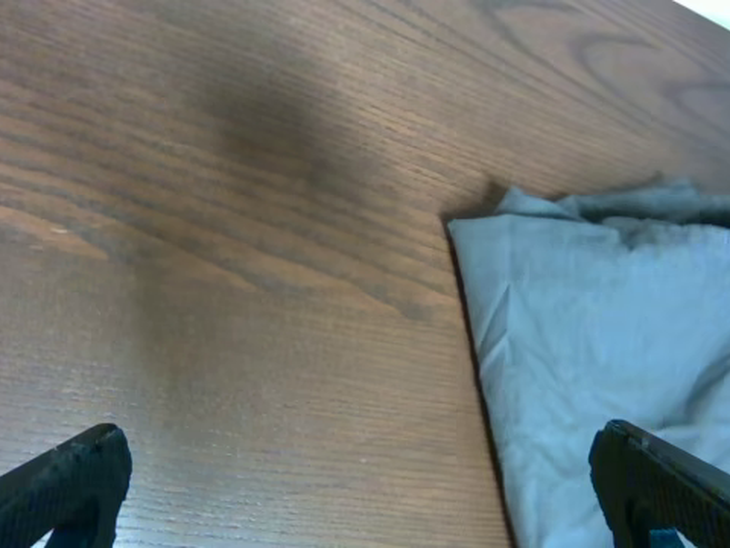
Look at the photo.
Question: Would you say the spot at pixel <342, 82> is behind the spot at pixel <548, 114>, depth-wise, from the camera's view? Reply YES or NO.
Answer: NO

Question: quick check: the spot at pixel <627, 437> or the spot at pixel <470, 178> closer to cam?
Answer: the spot at pixel <627, 437>

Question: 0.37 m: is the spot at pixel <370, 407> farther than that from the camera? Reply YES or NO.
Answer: NO

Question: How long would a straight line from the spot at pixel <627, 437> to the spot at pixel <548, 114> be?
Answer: 0.342 m

